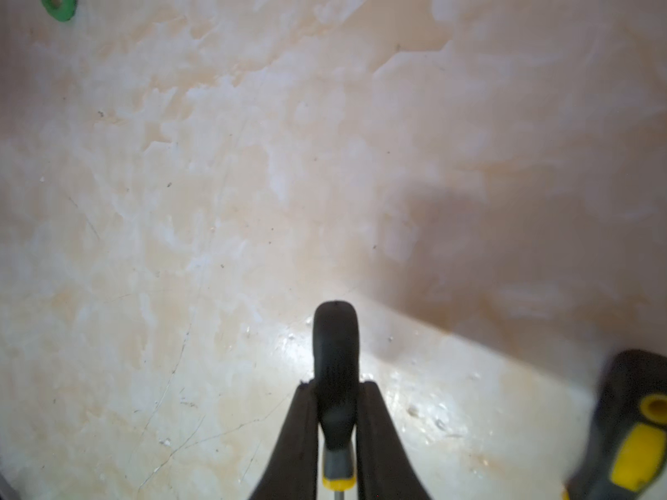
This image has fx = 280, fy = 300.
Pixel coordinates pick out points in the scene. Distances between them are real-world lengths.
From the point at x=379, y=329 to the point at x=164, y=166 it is 0.154 m.
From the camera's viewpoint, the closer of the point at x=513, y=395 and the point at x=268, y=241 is the point at x=513, y=395.
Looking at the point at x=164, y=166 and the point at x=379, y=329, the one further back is the point at x=164, y=166.
